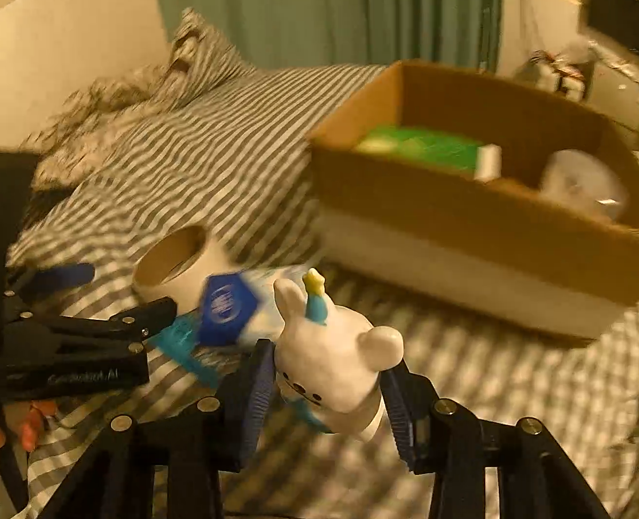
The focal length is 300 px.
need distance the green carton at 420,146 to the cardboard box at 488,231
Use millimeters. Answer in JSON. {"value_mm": 76}
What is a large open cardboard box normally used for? It is used for storing or carrying things.
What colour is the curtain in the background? Green
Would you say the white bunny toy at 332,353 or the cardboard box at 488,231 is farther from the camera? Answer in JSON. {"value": "cardboard box"}
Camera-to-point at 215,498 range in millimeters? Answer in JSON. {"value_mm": 43}
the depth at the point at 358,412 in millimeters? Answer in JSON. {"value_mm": 99}
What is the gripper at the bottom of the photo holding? A white toy animal
